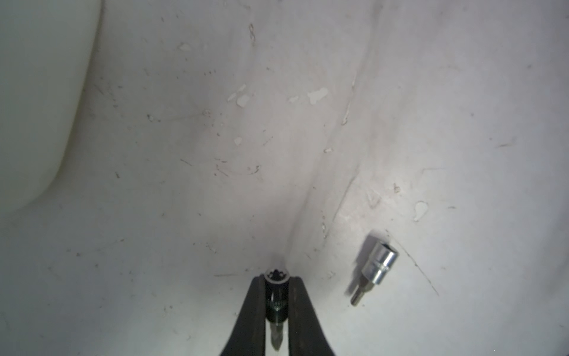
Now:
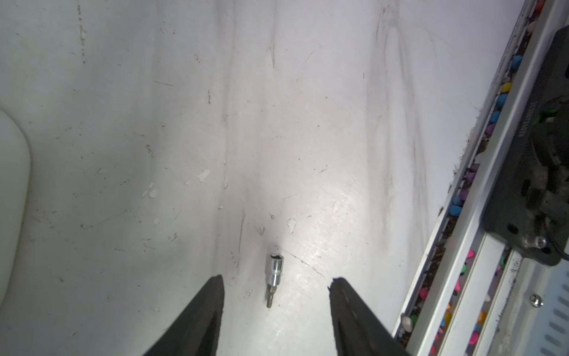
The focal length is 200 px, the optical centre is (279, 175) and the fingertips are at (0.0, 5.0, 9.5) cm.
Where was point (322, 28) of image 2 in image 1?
out of view
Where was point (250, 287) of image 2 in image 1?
[334, 269]
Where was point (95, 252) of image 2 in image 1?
[158, 156]
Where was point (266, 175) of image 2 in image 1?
[410, 124]
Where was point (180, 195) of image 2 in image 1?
[277, 116]
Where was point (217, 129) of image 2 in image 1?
[359, 27]
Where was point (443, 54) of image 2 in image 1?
out of view
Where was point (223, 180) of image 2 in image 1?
[342, 111]
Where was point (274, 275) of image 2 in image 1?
[377, 269]
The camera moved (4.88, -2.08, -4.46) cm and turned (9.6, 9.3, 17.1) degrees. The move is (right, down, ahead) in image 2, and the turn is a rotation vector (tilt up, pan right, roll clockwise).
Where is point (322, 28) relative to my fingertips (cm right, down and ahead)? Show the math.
In image 1: out of view, so can't triangulate
Depth by eye ≈ 16.3 cm
Right of the camera ≈ 3.5 cm
Down from the camera ≈ -11.2 cm
From the fingertips = (right, down, depth) - fingertips = (3.5, -11.2, 16.3) - (0.0, 5.0, 9.5) = (3.5, -16.2, 6.8) cm
Would closing now pinch that exact spot? no
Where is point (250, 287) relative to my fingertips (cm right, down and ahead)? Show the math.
In image 1: (334, 269)
Lens distortion: small
Without the rotation = (334, 269) rotated by (-9.6, -9.3, -17.1) degrees = (335, 291)
Disparity in x = 335 - 250 = 85 px
Pixels from centre = 335 - 279 = 56 px
Depth = (focal length * move right - pixels from centre * move ahead) / disparity = (200 * 4.88 - 56 * (-4.46)) / 85 = (976 - (-249.76)) / 85 = 1225.76 / 85 = 14.4 cm
Right of the camera ≈ -2.1 cm
Down from the camera ≈ 7.5 cm
From the fingertips = (right, down, depth) - fingertips = (-2.1, 7.5, 14.4) - (0.0, 5.0, 9.5) = (-2.1, 2.5, 4.9) cm
Would closing now pinch that exact spot? no
